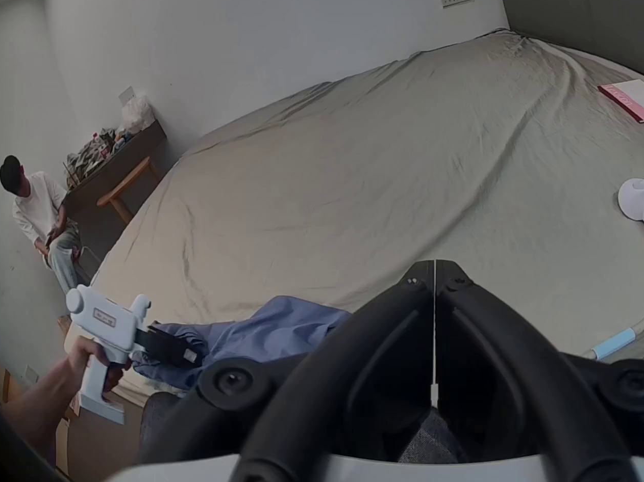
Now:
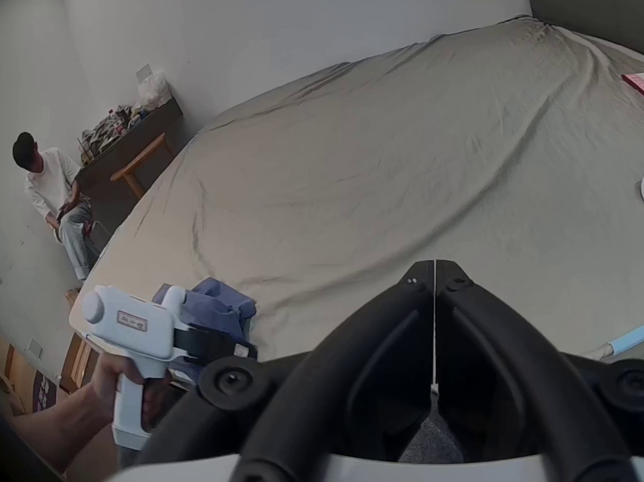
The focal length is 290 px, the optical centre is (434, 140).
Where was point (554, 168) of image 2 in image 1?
[533, 184]
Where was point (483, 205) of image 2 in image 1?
[465, 223]
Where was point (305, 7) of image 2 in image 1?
[285, 28]
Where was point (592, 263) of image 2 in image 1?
[573, 274]
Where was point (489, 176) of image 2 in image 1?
[470, 194]
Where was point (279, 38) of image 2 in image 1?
[260, 60]
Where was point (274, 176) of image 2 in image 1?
[260, 200]
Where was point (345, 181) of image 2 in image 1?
[331, 203]
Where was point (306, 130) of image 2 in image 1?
[290, 153]
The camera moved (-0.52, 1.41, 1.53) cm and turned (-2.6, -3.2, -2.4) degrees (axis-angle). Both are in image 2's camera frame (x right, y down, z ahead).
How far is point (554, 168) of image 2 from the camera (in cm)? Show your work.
Match in image 1: (533, 184)
Lens distortion: too large to triangulate
Depth by eye: about 45.1 cm
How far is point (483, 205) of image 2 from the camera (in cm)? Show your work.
Match in image 1: (465, 223)
Lens distortion: small
With the camera's turn undone = (465, 223) rotated by (2.6, 3.2, 2.4) degrees = (478, 211)
Disparity in y = 211 - 205 = 6 px, too small to triangulate
Depth by eye: about 42.9 cm
